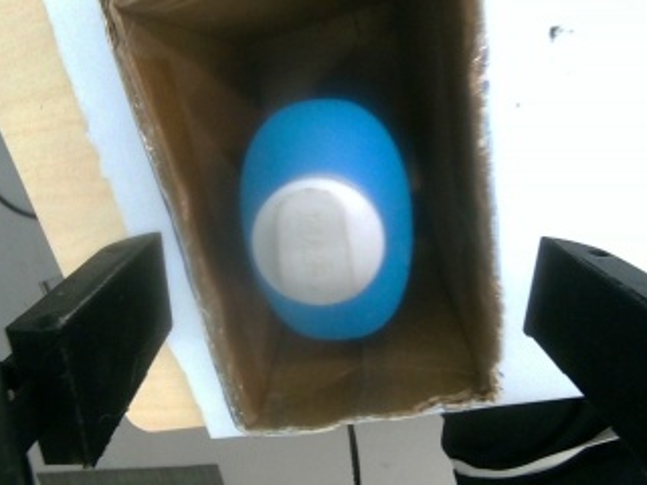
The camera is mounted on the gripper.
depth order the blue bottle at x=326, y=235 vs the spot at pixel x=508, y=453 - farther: the spot at pixel x=508, y=453
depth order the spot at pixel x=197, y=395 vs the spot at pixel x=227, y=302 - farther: the spot at pixel x=197, y=395
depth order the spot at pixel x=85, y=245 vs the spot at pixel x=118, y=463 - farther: the spot at pixel x=118, y=463
